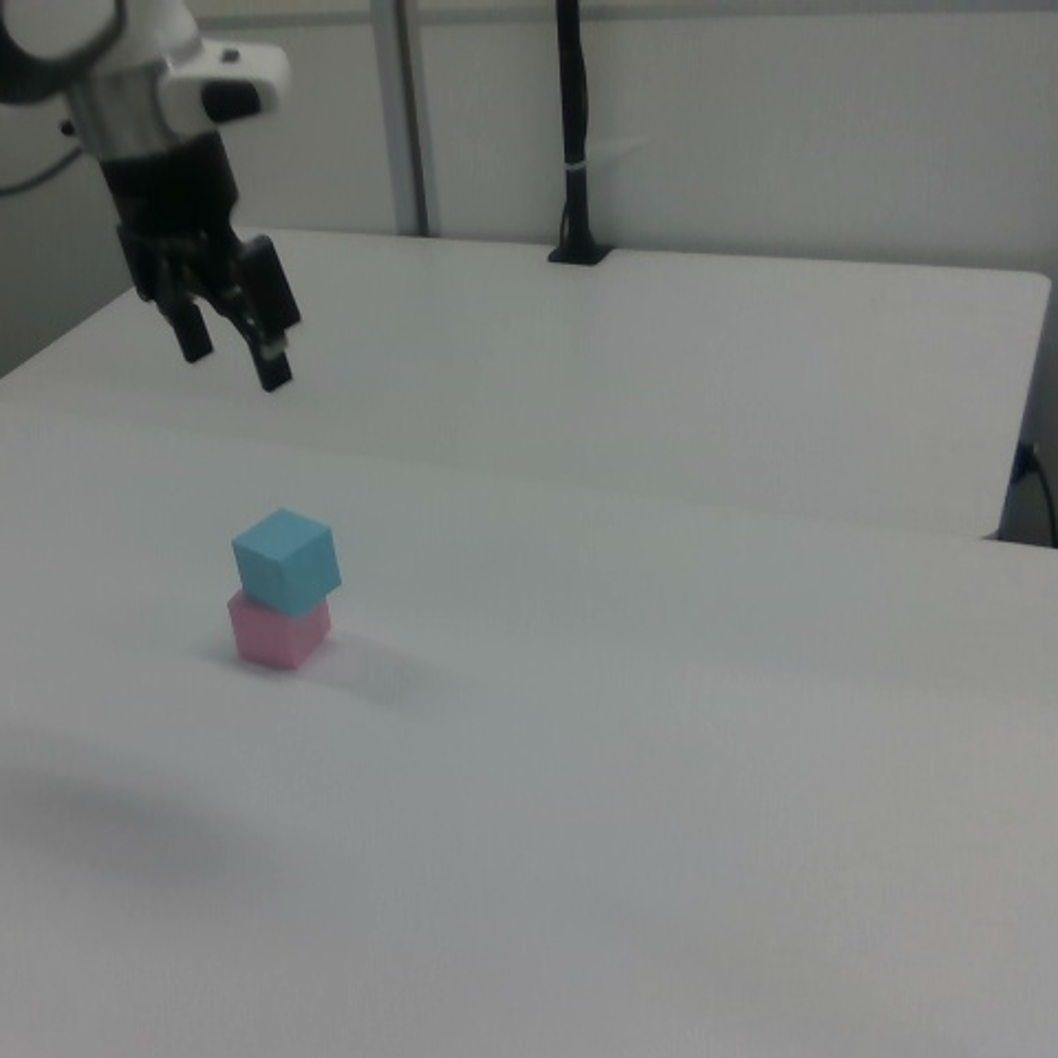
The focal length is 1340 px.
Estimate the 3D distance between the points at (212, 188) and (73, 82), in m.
0.10
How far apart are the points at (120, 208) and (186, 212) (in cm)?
4.5
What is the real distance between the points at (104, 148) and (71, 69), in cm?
7.7
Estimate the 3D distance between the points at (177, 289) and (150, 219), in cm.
8.9
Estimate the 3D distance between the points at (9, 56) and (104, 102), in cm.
9.6
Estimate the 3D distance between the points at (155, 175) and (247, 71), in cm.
8.2
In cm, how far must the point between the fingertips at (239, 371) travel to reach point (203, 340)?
4.6
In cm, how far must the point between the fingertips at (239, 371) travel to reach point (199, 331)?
4.8
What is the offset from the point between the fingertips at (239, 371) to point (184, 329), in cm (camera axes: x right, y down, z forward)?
-3.9, -3.0, 1.3
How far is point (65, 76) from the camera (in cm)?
70.0
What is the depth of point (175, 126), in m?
0.77
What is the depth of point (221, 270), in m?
0.82
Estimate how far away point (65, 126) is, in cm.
80.5
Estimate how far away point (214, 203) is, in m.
0.81
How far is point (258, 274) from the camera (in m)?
0.81
